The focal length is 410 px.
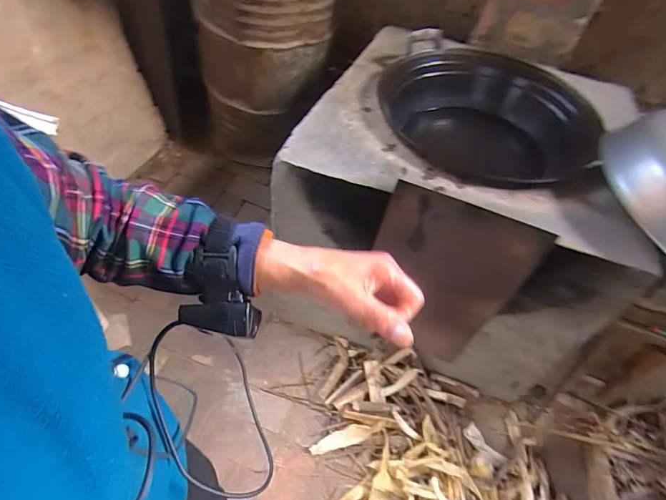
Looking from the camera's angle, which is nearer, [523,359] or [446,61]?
[523,359]

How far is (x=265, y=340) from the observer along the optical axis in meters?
1.418

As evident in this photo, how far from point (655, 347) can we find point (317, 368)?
934 mm

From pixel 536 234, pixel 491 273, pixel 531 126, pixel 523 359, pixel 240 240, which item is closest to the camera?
pixel 240 240

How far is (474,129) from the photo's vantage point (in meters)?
1.318

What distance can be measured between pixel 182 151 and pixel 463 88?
50.17 inches

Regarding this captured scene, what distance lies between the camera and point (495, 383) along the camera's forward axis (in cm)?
127.2

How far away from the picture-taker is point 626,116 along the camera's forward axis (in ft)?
4.142

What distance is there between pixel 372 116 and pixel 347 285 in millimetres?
833

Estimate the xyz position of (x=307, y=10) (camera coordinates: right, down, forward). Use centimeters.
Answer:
(-8.6, -82.1, 140.3)

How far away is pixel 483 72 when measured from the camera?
126.3 cm

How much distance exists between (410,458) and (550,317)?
0.569m

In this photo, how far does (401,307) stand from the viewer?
36.3cm

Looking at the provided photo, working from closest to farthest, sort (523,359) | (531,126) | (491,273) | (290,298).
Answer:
(491,273), (523,359), (531,126), (290,298)

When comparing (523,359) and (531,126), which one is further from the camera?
(531,126)

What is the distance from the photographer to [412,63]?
126.2cm

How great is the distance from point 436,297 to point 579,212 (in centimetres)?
37.4

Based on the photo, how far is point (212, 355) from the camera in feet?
4.493

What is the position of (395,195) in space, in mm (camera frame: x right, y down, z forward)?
(135, -118, 885)

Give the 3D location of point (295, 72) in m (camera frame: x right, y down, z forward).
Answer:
(-0.146, -0.680, 1.567)

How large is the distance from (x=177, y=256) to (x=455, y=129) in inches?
46.64

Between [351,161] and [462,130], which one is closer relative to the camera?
[351,161]

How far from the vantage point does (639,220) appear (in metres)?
0.873
